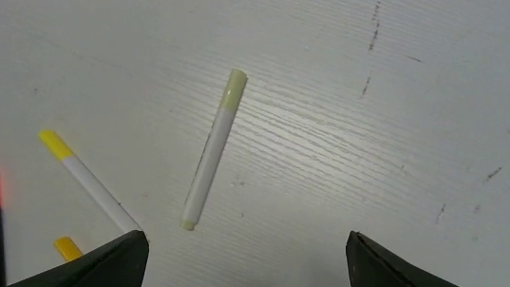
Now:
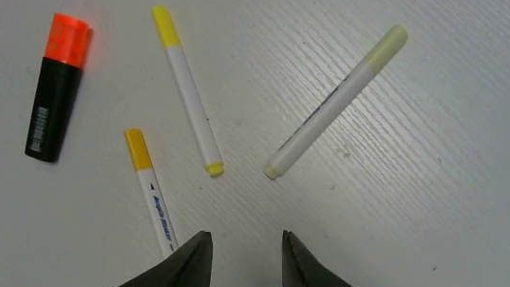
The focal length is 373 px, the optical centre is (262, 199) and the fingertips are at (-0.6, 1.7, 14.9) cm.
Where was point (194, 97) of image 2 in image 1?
[101, 190]
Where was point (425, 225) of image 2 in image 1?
[328, 213]
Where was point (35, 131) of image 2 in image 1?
out of view
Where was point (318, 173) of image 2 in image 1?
[226, 208]
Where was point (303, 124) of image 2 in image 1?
[195, 175]
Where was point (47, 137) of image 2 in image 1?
out of view
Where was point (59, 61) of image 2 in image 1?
out of view
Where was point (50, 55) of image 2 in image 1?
out of view
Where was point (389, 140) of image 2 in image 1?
[269, 157]
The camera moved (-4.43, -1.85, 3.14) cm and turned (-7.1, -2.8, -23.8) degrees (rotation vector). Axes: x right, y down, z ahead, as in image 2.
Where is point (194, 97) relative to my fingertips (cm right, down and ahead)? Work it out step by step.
In image 1: (101, 190)
Lens distortion: small
Without the rotation = (101, 190) rotated by (7.1, 2.8, 23.8) degrees = (145, 84)
Parallax in x = 145 - 194 = -49 px
Pixels from centre = 145 - 262 = -117 px
Depth = (focal length * move right - pixels from centre * move ahead) / parallax = (373 * (-4.43) - (-117) * 3.14) / (-49) = (-1652.39 - (-367.38)) / (-49) = -1285.01 / (-49) = 26.2 cm
Right of the camera = (x - centre x) * depth / focal length = (194 - 262) * 26.2 / 373 = -4.8 cm
Down from the camera = (y - centre y) * depth / focal length = (97 - 199) * 26.2 / 373 = -7.2 cm
Offset = (right, down, depth) - fingertips = (-4.8, -7.2, 26.2) - (-0.6, 1.7, 14.9) = (-4.2, -8.9, 11.3) cm
Would the fingertips close on that exact spot? no
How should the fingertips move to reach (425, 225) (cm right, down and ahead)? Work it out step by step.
In image 1: (328, 213)
Lens distortion: small
Without the rotation = (328, 213) rotated by (7.1, 2.8, 23.8) degrees = (344, 197)
Parallax in x = 344 - 425 = -81 px
Pixels from centre = 344 - 262 = 82 px
Depth = (focal length * move right - pixels from centre * move ahead) / parallax = (373 * (-4.43) - 82 * 3.14) / (-81) = (-1652.39 - 257.48) / (-81) = -1909.87 / (-81) = 23.6 cm
Right of the camera = (x - centre x) * depth / focal length = (425 - 262) * 23.6 / 373 = 10.3 cm
Down from the camera = (y - centre y) * depth / focal length = (225 - 199) * 23.6 / 373 = 1.6 cm
Offset = (right, down, depth) - fingertips = (10.3, 1.6, 23.6) - (-0.6, 1.7, 14.9) = (10.9, -0.1, 8.7) cm
Would the fingertips close on that exact spot? no
